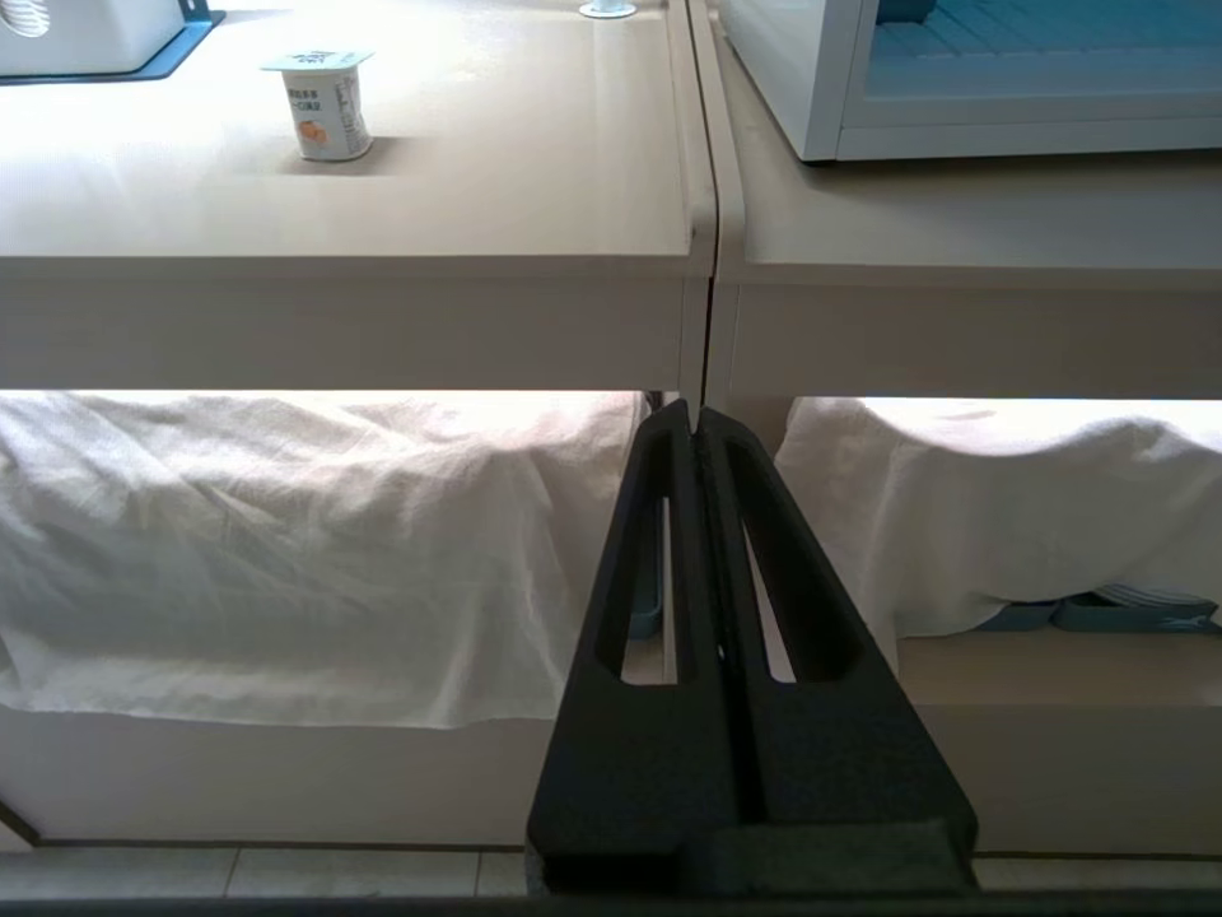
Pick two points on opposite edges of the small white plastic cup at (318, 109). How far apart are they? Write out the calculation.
True size ≈ 6.7 cm
Edge pixels: (317, 51), (319, 159)
Size in pixels = √((319 - 317)² + (159 - 51)²) = 108 px
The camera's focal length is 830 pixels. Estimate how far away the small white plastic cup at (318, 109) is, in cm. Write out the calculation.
Distance from the camera = focal length × true size / size in pixels = 830 × 6.7 / 108 = 51.5 cm
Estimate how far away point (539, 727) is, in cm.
86.0
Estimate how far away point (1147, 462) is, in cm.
73.9
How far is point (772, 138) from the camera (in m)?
0.59
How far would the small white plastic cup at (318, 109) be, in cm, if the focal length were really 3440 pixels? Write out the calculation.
Distance from the camera = focal length × true size / size in pixels = 3440 × 6.7 / 108 = 213.4 cm
